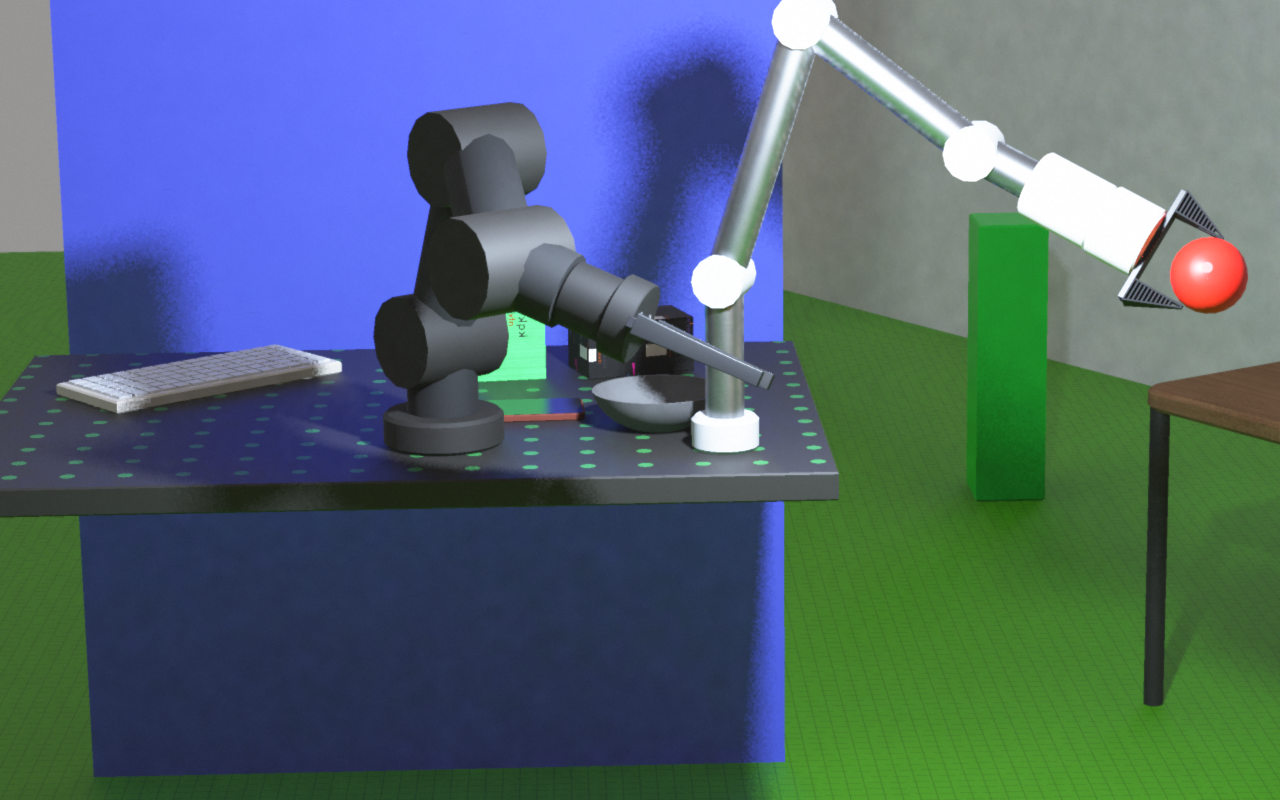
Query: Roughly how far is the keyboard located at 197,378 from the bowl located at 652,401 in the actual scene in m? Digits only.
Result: 0.53
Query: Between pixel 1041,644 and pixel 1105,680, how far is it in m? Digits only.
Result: 0.19
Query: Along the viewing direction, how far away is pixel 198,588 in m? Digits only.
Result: 4.19
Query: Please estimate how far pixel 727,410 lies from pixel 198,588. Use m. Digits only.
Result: 1.18
